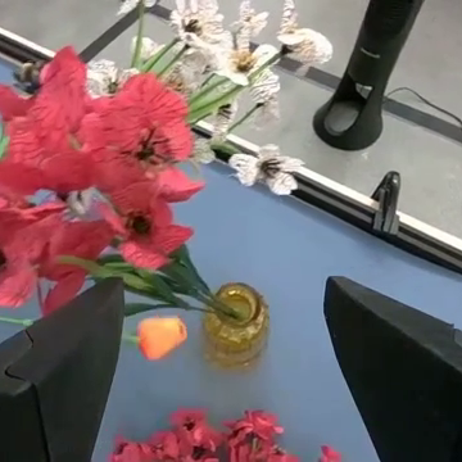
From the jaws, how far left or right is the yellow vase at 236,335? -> Right: 2.2 centimetres
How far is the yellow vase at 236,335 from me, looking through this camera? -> About 32.6 centimetres
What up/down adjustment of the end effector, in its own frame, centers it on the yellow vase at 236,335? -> Down: 13.8 centimetres
